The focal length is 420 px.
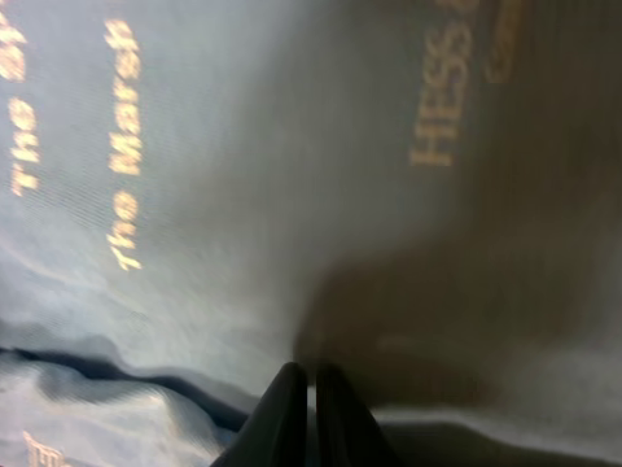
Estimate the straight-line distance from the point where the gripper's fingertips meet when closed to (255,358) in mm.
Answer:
16

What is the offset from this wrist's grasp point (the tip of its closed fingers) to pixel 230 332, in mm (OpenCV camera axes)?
(-19, -10, 7)

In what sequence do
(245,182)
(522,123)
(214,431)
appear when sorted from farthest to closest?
(214,431) → (245,182) → (522,123)

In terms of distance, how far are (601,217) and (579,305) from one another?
1.5 cm

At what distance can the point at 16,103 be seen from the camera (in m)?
0.094

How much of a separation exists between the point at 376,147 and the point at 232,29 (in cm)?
3.3

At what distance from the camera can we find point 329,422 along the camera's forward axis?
0.068 meters

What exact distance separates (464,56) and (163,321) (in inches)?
3.51

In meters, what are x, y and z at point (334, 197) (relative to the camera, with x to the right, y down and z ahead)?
(0.004, -0.006, 0.076)

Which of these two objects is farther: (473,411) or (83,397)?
(83,397)

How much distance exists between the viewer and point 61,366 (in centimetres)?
13.3

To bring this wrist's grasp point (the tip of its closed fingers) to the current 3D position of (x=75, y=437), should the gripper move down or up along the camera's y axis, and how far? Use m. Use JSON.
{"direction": "down", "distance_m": 0.039}

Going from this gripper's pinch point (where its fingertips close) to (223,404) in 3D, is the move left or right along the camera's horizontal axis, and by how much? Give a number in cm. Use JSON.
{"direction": "left", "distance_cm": 2.4}

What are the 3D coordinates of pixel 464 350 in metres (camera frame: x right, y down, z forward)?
(0.029, 0.022, 0.079)

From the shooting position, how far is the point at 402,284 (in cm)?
7.8

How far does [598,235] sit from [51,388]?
5.86 inches

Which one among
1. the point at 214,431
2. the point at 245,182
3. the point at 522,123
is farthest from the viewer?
the point at 214,431

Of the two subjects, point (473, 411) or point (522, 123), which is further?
point (473, 411)

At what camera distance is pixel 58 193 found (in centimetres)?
9.7

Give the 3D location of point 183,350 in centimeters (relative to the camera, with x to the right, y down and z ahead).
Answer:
(-3.4, 3.1, 11.1)

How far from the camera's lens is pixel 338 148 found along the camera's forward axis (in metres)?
0.073

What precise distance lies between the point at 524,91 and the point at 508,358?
0.152ft

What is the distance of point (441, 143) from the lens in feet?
0.214

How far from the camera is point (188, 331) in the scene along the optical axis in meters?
0.106

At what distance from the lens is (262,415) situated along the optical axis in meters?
0.068

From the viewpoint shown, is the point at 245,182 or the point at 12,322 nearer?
the point at 245,182
